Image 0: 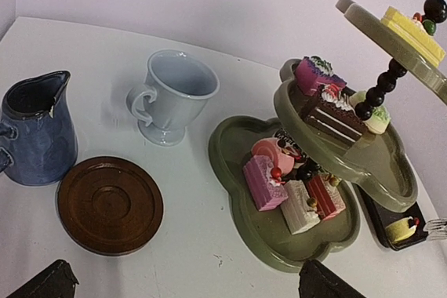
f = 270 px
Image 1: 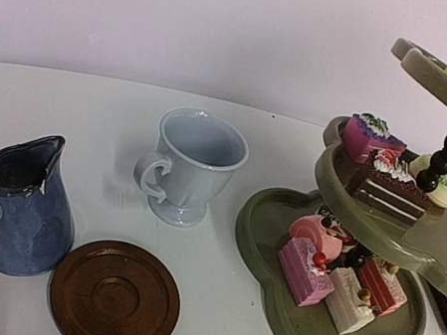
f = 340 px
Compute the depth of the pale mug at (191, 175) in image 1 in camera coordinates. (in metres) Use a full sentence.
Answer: In camera coordinates, the pale mug at (191, 175) in image 1 has a depth of 0.293 metres.
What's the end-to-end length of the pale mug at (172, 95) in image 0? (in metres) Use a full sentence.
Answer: Measured end to end, the pale mug at (172, 95) in image 0 is approximately 0.116 metres.
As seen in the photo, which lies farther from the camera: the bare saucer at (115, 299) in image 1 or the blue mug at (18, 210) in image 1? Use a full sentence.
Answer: As for the bare saucer at (115, 299) in image 1 and the blue mug at (18, 210) in image 1, the farther away is the bare saucer.
